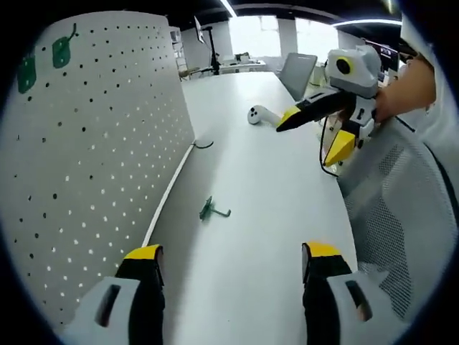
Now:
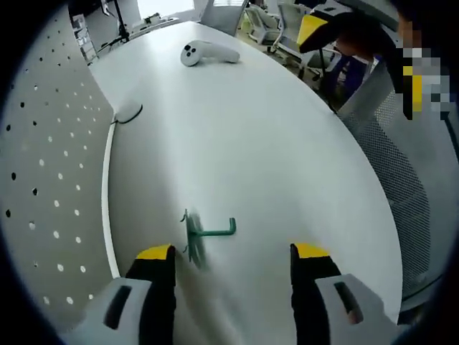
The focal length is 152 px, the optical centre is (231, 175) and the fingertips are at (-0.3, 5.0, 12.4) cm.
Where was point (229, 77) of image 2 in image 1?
[272, 141]
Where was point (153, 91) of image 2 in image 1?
[223, 134]
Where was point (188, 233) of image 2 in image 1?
[205, 206]
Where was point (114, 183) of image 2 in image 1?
[178, 183]
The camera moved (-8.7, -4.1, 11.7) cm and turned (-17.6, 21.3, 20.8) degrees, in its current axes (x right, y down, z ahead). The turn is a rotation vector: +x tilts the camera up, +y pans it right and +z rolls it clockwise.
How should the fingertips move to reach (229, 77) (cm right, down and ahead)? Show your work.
In image 1: (272, 141)
Lens distortion: large, but it mostly cancels out here
Corrected for the turn = (272, 141) rotated by (17.6, -21.3, -20.8) degrees = (191, 84)
Parallax in x = 191 − 229 = -38 px
Pixels from centre = 191 − 231 = -40 px
Depth = (focal length × move right − pixels from centre × move ahead) / parallax = (152 × (-8.7) − (-40) × 11.7) / (-38) = (-1322.4 − (-468)) / (-38) = -854.4 / (-38) = 22.5 cm
Right of the camera ≈ -0.4 cm
Down from the camera ≈ -16.9 cm
From the fingertips = (right, down, depth) − fingertips = (-0.4, -16.9, 22.5) − (-0.3, 5.0, 12.4) = (-0.1, -21.9, 10.1) cm
Between the fingers? no
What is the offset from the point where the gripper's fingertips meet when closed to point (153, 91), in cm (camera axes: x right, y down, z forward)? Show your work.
In image 1: (223, 134)
Lens distortion: too large to triangulate
Depth by eye ≈ 22.2 cm
Right of the camera ≈ -14.3 cm
Down from the camera ≈ -15.4 cm
From the fingertips = (right, down, depth) − fingertips = (-14.3, -15.4, 22.2) − (-0.3, 5.0, 12.4) = (-14.0, -20.4, 9.8) cm
Between the fingers? no
